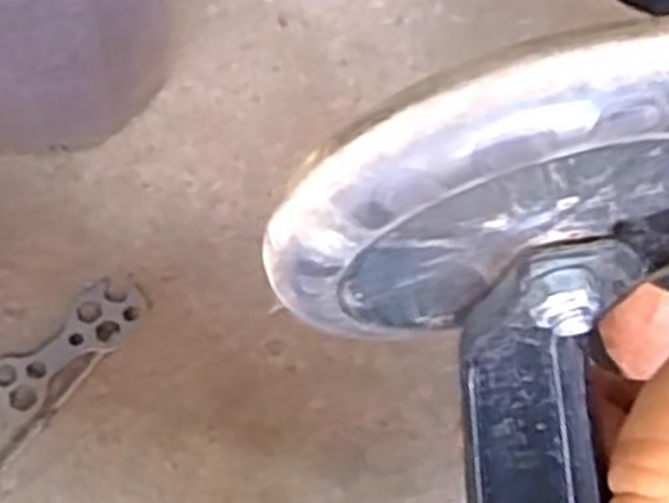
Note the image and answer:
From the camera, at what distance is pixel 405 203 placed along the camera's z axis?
0.165 m

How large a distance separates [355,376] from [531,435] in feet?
1.317

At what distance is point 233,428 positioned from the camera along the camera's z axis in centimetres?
60.1

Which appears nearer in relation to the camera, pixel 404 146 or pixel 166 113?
pixel 404 146

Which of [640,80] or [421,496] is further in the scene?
[421,496]

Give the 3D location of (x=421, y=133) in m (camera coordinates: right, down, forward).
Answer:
(0.013, -0.019, 0.156)

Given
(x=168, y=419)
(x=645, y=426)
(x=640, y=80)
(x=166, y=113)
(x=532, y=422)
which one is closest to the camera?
(x=640, y=80)

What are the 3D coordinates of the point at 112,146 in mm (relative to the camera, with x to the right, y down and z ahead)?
(-154, -73, 672)

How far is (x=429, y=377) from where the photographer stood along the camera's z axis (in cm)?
64.3

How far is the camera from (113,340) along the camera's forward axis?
2.006ft

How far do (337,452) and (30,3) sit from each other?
31.3cm

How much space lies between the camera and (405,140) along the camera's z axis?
0.516 feet

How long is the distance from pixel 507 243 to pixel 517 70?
0.152 feet

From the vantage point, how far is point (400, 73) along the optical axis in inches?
28.00

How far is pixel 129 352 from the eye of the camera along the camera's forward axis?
609 mm

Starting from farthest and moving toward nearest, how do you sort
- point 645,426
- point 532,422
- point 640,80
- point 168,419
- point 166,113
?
point 166,113 → point 168,419 → point 532,422 → point 645,426 → point 640,80

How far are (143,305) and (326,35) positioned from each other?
9.53 inches

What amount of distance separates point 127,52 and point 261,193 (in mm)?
141

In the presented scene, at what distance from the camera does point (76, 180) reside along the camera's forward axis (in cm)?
65.7

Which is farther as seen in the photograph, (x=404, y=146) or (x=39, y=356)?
(x=39, y=356)

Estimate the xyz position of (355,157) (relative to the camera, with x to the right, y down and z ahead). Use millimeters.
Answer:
(3, -15, 162)

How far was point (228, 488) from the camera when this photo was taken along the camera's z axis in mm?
585

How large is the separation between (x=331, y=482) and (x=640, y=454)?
1.431 ft
